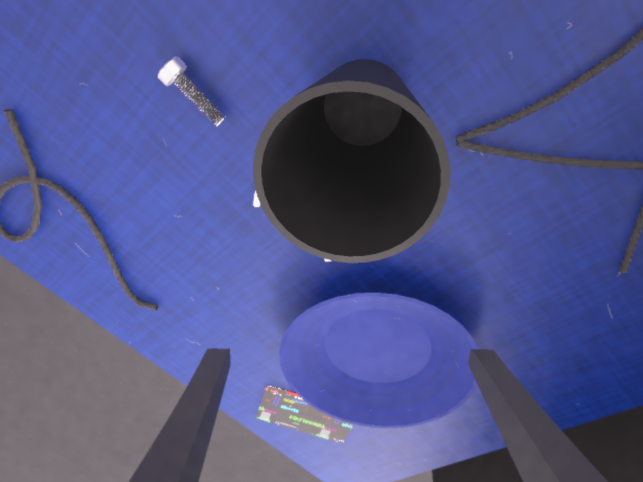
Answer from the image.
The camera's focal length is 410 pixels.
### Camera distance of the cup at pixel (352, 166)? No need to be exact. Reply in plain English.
That's 8 in.

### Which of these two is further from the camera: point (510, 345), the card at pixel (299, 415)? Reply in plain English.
I'd go with the card at pixel (299, 415).

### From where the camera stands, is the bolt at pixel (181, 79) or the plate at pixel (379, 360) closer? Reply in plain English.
Looks like the bolt.

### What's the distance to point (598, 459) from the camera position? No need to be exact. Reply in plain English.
The camera is 19 in from point (598, 459).

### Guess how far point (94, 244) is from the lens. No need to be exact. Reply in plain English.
Estimated at 12 in.

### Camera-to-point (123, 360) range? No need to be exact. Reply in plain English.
That's 75 in.

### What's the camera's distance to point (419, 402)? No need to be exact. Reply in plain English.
Looks like 13 in.

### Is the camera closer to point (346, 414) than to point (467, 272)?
Nope

